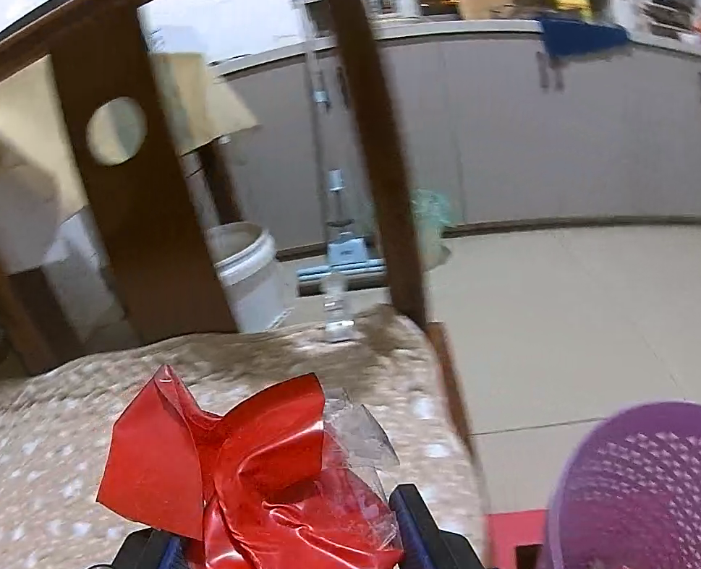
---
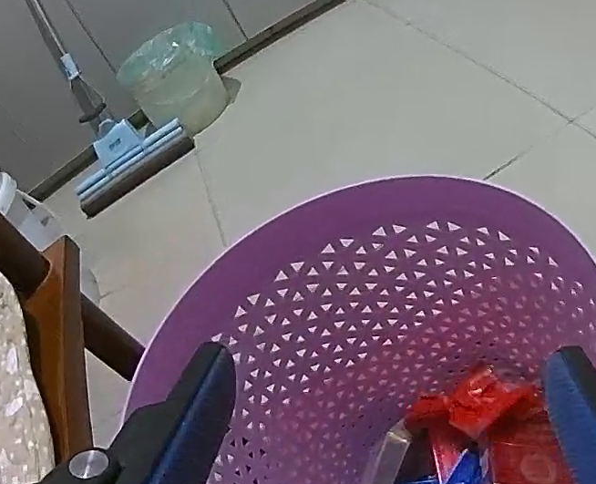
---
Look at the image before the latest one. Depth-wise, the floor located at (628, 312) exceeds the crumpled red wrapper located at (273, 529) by 93.1 centimeters.
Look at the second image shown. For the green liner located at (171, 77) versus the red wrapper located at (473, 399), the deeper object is the green liner.
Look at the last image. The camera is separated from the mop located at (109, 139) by 126.7 centimeters.
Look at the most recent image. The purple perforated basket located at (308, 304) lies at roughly 29.2 centimeters from the camera.
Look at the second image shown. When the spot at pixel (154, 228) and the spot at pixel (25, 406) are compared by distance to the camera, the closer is the spot at pixel (25, 406).
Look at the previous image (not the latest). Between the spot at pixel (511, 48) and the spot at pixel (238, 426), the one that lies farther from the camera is the spot at pixel (511, 48).
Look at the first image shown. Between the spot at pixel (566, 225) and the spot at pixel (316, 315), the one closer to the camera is the spot at pixel (316, 315).
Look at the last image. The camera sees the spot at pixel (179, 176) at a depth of 123.8 centimeters.
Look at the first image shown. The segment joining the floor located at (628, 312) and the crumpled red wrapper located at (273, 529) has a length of 120.1 centimeters.
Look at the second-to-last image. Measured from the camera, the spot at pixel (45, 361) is 35.6 centimeters away.
